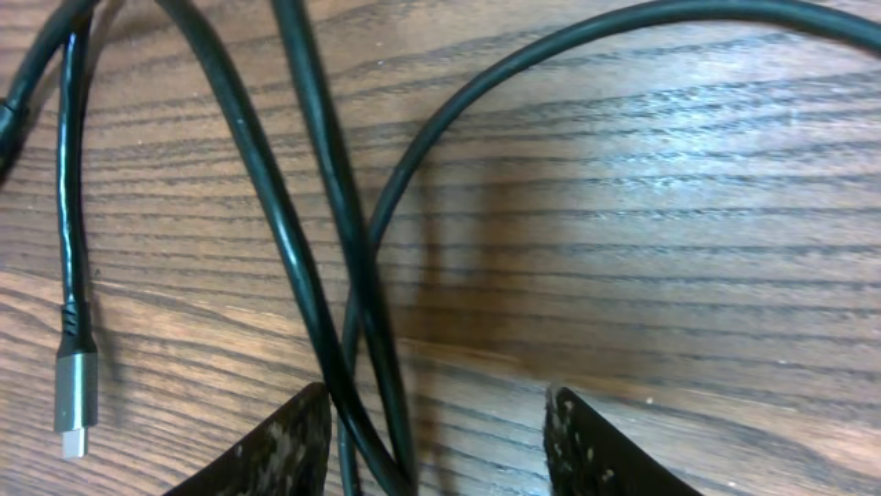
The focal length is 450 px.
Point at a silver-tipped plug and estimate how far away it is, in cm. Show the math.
Pixel: (75, 365)
Opposite edges: (76, 353), (76, 456)
Apparent size = 456 − 353 = 103 px
Real size ≈ 2.8 cm
Distance from the camera = focal length × real size / apparent size = 450 × 2.8 / 103 = 12.2 cm
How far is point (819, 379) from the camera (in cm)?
9.7
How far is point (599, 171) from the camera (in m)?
0.102
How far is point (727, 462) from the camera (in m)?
0.103
